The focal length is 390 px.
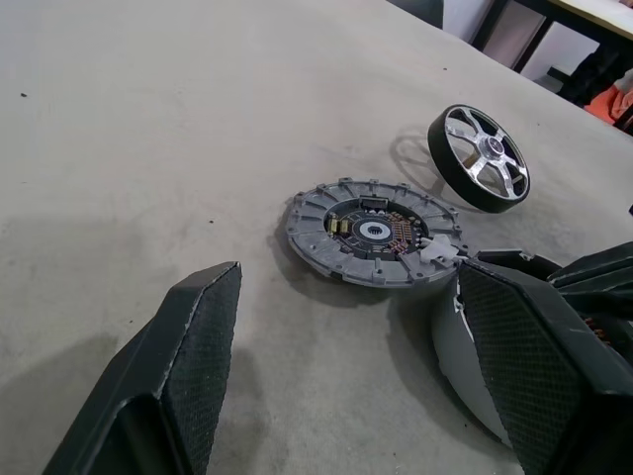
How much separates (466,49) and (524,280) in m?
0.57

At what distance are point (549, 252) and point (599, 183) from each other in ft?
0.54

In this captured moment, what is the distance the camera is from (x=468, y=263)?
0.342 ft

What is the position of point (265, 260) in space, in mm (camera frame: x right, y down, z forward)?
(-24, 10, 181)

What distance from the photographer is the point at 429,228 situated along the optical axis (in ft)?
0.66

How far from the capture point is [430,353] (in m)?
0.17

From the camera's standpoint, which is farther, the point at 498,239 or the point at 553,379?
the point at 498,239

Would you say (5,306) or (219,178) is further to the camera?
(219,178)

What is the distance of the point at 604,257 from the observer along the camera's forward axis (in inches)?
6.44

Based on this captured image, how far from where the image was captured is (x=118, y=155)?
199mm

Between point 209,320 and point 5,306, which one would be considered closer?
point 209,320

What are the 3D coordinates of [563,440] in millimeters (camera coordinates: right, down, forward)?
(40, 33, 62)

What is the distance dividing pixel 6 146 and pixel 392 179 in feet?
0.71

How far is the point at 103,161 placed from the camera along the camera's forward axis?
0.19 metres

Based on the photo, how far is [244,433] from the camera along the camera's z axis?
127mm

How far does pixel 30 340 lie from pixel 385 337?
13.3 centimetres

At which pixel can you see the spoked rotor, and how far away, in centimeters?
(480, 159), 26.7 centimeters

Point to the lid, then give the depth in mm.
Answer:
[375, 231], 203 mm

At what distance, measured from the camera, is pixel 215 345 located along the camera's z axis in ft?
0.27
